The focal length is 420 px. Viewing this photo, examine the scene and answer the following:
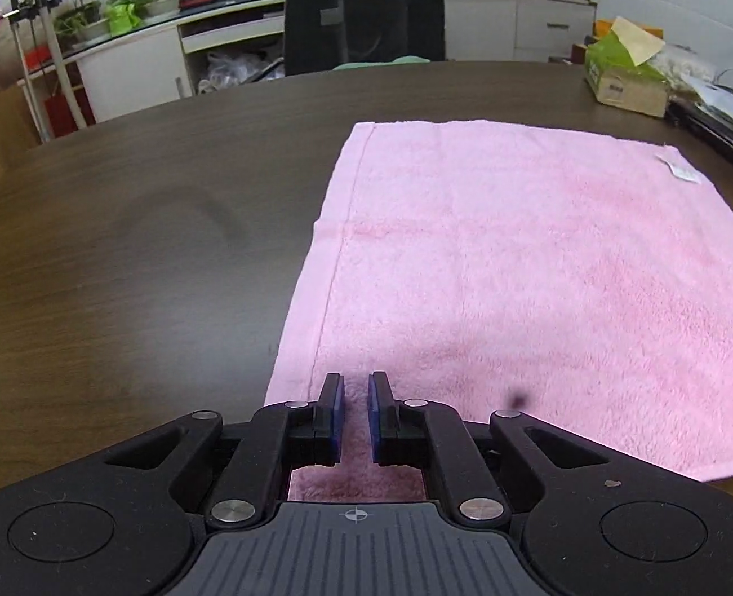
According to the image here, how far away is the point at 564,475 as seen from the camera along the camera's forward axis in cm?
6.7

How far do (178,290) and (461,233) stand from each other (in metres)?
0.160

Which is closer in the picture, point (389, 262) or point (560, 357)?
point (560, 357)

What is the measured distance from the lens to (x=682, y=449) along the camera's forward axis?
0.404 feet

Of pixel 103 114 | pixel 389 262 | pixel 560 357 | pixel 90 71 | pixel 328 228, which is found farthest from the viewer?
pixel 103 114

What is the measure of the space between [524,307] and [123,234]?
269mm

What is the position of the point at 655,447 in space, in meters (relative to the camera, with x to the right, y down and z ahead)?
(0.110, 0.058, 0.126)

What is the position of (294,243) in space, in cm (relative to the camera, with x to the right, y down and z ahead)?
(-4.3, -3.2, 24.5)

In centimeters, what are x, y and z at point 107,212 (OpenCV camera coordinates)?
(-21.2, -6.8, 29.2)

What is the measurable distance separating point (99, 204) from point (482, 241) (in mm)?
311

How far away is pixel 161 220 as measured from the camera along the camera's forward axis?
0.904ft

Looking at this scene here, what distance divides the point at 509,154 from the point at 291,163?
0.551 feet

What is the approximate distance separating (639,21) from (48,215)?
1.843 metres

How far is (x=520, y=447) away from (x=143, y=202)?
1.050 feet

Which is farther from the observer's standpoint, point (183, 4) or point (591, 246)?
point (183, 4)

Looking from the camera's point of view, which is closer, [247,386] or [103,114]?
[247,386]

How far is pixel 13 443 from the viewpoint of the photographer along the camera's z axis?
150mm

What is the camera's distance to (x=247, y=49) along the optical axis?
4.523ft

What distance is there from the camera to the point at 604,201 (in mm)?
240

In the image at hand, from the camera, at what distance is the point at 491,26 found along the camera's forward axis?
1.341 metres

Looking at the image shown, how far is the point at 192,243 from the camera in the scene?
25.3 cm

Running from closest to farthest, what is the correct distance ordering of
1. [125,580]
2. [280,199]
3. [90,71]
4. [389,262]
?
[125,580] < [389,262] < [280,199] < [90,71]

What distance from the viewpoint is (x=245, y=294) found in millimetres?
218
